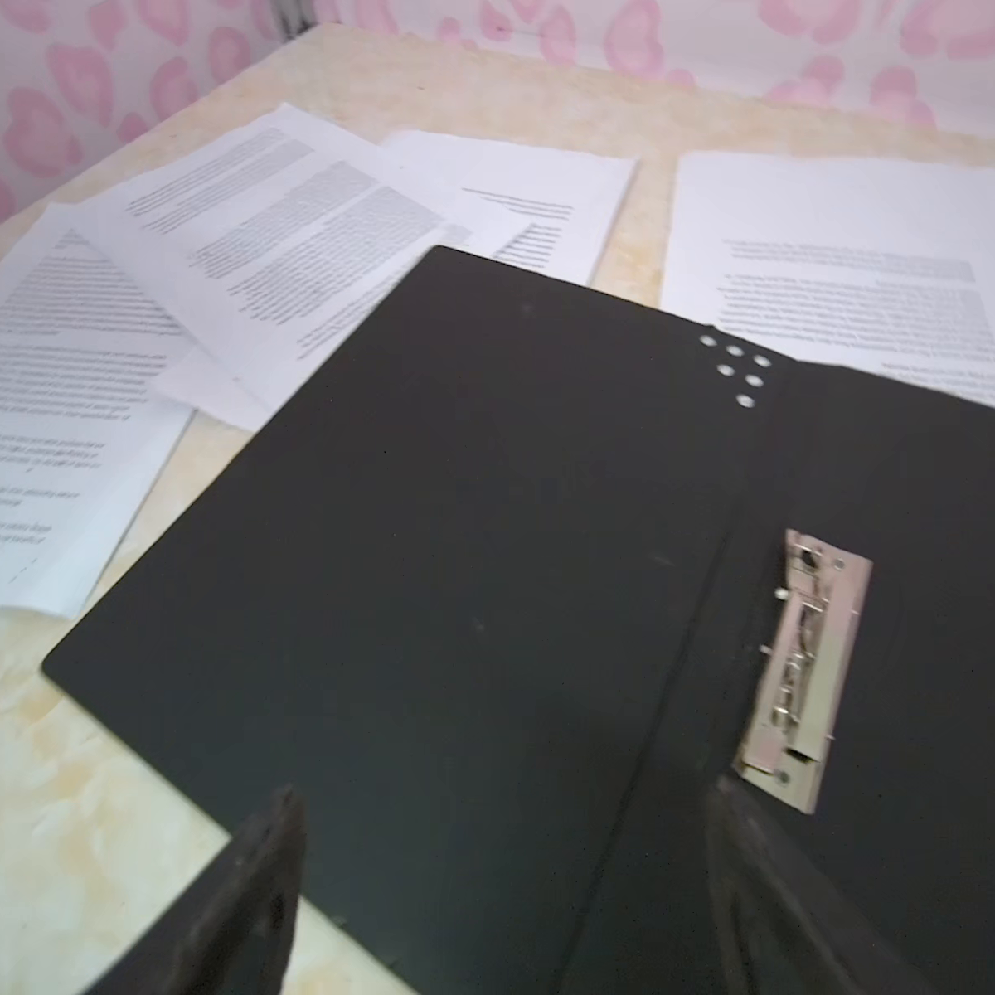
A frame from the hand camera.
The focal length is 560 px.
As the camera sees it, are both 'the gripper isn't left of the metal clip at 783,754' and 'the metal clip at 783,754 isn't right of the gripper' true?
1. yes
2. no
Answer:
2
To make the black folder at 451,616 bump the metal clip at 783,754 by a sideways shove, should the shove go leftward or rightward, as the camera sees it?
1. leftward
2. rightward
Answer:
2
